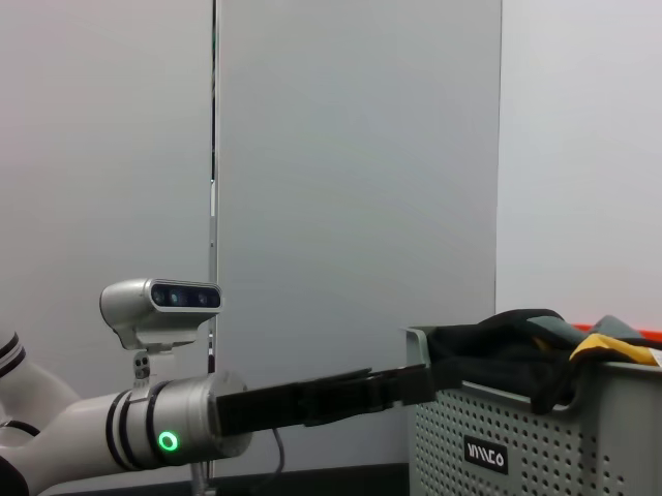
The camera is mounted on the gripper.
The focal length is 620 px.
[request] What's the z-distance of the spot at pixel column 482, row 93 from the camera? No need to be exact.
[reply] 84 cm
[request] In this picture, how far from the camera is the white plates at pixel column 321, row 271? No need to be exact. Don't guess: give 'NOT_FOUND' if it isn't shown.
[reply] NOT_FOUND
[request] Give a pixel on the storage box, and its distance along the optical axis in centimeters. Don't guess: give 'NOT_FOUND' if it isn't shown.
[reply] column 538, row 445, 44 cm
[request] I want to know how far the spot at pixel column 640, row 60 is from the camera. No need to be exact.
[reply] 65 cm
